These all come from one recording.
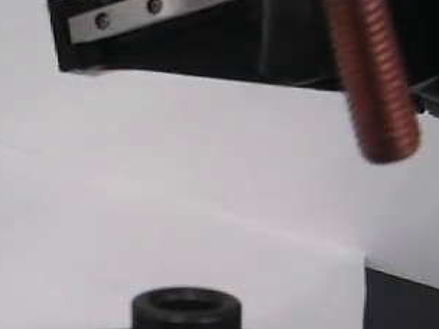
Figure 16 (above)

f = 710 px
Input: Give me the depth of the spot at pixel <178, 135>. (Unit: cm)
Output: Approximately 74.8 centimetres
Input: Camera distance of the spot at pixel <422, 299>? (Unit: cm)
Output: Approximately 72.0 centimetres
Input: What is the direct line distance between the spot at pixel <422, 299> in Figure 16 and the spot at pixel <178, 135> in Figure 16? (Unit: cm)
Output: Approximately 29.7 centimetres
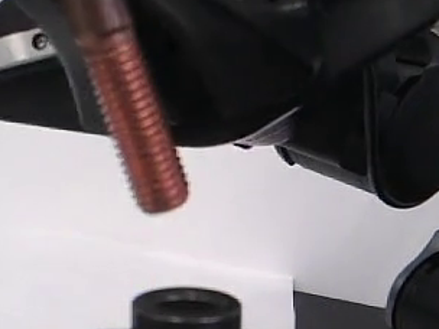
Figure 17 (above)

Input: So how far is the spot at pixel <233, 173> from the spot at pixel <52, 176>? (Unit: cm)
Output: Approximately 19.4 centimetres
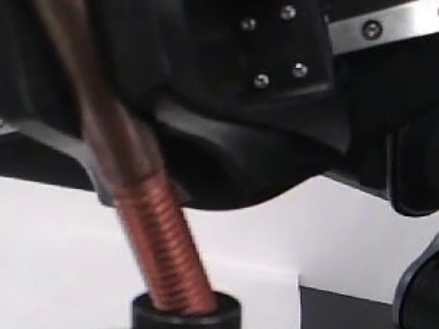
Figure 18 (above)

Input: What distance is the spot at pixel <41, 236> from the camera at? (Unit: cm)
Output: Approximately 74.5 centimetres
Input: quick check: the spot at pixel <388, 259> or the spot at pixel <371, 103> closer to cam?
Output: The spot at pixel <371, 103>
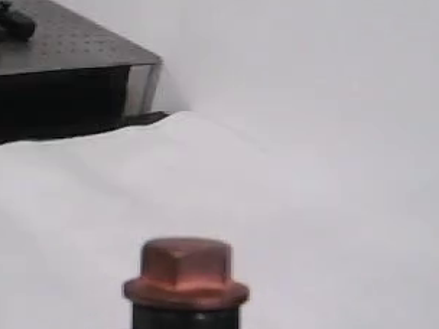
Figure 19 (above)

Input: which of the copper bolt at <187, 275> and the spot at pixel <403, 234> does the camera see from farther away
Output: The spot at pixel <403, 234>
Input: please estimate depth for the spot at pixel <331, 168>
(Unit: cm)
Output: Approximately 77.7 centimetres
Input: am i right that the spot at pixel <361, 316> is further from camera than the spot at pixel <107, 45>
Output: No
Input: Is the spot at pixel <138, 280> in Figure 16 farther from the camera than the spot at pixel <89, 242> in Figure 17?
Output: No
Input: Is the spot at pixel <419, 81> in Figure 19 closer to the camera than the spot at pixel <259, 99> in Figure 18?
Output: No
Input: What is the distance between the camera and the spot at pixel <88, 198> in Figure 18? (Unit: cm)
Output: Approximately 77.2 centimetres
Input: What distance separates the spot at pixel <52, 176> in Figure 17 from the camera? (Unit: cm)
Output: Approximately 75.6 centimetres
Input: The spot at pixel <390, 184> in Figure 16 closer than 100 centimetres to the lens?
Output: Yes
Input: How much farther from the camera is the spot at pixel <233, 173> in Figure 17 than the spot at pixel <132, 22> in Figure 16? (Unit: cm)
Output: 57.0 centimetres
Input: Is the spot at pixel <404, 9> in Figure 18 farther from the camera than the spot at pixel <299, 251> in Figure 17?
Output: No
